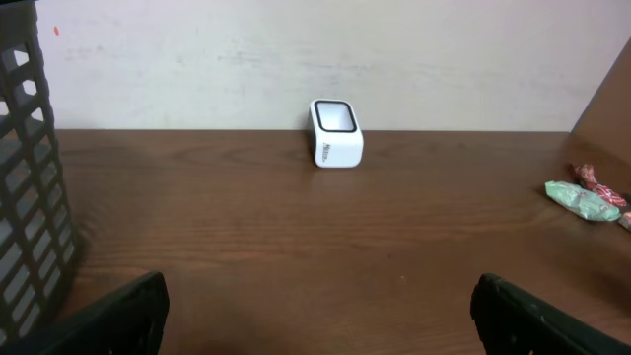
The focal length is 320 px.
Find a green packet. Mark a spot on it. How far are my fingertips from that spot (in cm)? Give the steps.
Where the fingertips would meet: pixel (314, 291), depth ~ 9.5 cm
Green packet: pixel (579, 200), depth ~ 57.0 cm
Ahead = object depth - fingertip depth = 57.0 - 9.5 = 47.5 cm
Right of the fingertips ~ 47.2 cm
Down from the fingertips ~ 0.6 cm
Straight-line distance = sqrt(ahead**2 + right**2 + down**2) = sqrt(47.5**2 + 47.2**2 + 0.6**2) = 67.0 cm
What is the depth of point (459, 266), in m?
0.440
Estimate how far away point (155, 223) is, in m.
0.424
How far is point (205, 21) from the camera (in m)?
0.544
